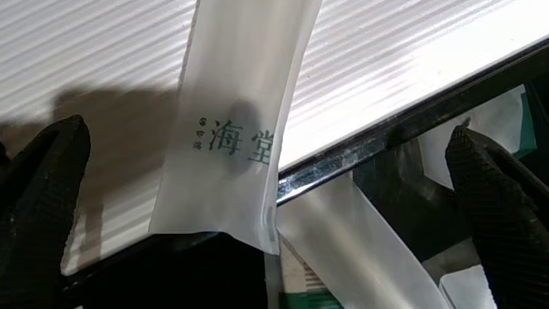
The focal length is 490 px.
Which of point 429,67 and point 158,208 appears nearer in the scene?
point 158,208

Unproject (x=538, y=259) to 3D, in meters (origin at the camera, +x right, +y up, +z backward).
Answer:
(0.046, -0.019, -0.090)

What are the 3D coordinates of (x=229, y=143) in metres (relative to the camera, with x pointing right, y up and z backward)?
(-0.013, 0.003, -0.134)

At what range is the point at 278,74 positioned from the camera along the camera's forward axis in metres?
0.140

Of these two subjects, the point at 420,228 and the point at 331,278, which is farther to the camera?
the point at 420,228

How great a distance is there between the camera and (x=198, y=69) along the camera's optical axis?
0.138 meters

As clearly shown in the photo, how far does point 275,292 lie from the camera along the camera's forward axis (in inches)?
7.83

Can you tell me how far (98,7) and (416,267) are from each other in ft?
0.494

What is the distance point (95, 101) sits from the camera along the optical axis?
14.9 cm

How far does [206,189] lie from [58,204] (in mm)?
44

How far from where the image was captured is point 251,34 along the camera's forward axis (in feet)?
0.458

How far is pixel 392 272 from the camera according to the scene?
7.62 inches

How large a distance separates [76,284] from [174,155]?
52 millimetres

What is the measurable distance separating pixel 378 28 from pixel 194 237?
3.47 inches

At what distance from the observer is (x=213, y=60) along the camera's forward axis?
138mm

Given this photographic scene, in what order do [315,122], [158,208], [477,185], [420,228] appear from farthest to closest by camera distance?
[420,228]
[315,122]
[158,208]
[477,185]

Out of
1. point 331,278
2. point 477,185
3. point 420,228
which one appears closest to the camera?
point 477,185

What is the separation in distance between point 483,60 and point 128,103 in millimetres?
115

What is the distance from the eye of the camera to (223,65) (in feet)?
0.451

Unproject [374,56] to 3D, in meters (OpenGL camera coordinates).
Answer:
(0.031, 0.031, -0.159)

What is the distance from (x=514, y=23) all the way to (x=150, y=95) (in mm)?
121

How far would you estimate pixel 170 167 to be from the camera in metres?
0.134

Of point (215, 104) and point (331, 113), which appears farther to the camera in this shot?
point (331, 113)
